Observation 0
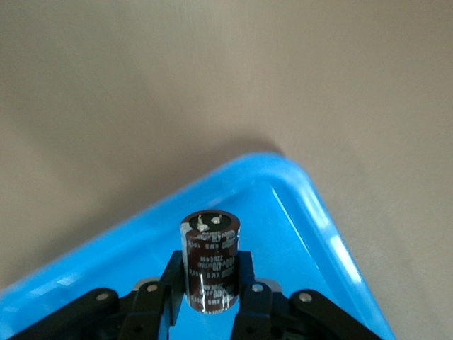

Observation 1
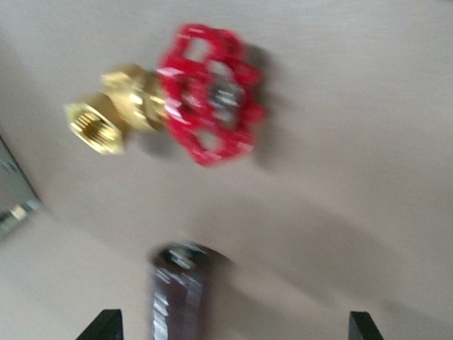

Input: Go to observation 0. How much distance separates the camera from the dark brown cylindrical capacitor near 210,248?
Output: From the lens, the dark brown cylindrical capacitor near 210,248 is about 0.126 meters away.
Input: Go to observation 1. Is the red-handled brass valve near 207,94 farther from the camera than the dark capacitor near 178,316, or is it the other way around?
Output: Between the dark capacitor near 178,316 and the red-handled brass valve near 207,94, the one that lies farther from the camera is the dark capacitor.
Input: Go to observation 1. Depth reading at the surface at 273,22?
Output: The distance between the lens and the surface at 273,22 is 0.155 meters.
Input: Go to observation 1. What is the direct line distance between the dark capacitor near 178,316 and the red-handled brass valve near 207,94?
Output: The distance separating the dark capacitor near 178,316 and the red-handled brass valve near 207,94 is roughly 0.106 meters.
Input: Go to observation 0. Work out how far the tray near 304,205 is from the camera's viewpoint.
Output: The tray near 304,205 appears at a camera distance of 0.176 meters.
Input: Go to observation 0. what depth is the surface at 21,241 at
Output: The range from the camera to the surface at 21,241 is 0.225 meters.
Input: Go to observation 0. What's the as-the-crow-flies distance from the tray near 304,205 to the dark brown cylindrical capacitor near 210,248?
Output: The distance separating the tray near 304,205 and the dark brown cylindrical capacitor near 210,248 is roughly 0.077 meters.
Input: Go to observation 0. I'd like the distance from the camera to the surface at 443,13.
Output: The surface at 443,13 has a depth from the camera of 0.180 meters.
